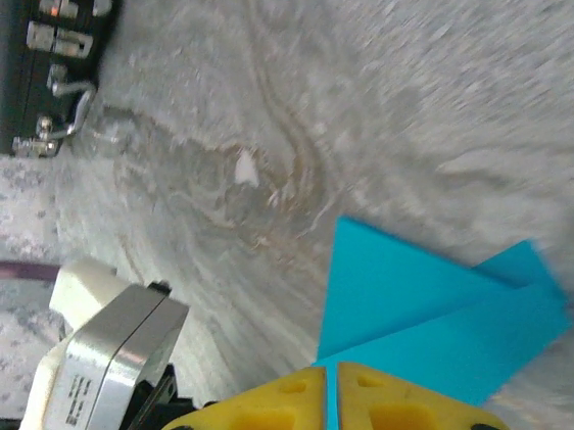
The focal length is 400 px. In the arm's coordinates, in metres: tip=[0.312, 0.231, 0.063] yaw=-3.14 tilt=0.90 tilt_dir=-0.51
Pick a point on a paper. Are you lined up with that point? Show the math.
Paper: at (428, 303)
Spot straight below the gripper: (431, 342)
Offset right in the picture ≈ -0.004 m
Offset up in the picture ≈ 0.011 m
Picture right, in the arm's axes = (cos(yaw), sin(yaw)) = (cos(-3.14), sin(-3.14)) = (-1.000, -0.002)
Picture up, in the arm's axes = (-sin(yaw), cos(yaw)) = (0.002, -1.000)
Move = offset right × picture right + offset up × picture up = -0.004 × (-1.000, -0.002) + 0.011 × (0.002, -1.000) = (0.004, -0.011) m
Goal = tip + move = (0.312, 0.231) + (0.004, -0.011) = (0.316, 0.220) m
Length of the move = √(0.004² + (-0.011)²) = 0.012 m
Lined up (within 0.02 m)? 0.012 < 0.02, so yes
